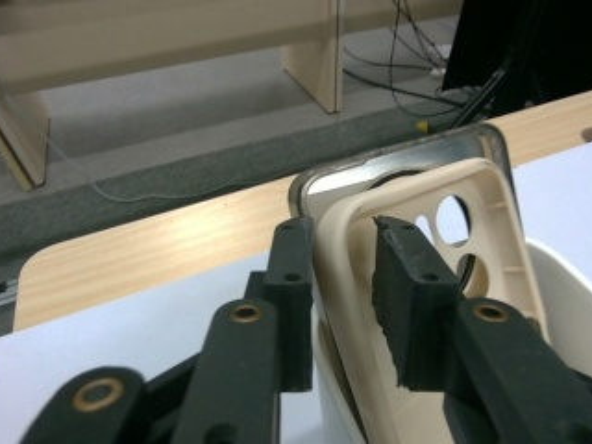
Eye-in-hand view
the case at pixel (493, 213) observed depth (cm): 13
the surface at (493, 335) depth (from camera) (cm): 6
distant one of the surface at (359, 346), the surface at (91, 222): surface at (91, 222)
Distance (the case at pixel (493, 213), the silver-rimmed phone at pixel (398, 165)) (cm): 4
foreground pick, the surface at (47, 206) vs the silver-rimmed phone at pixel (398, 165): silver-rimmed phone at pixel (398, 165)
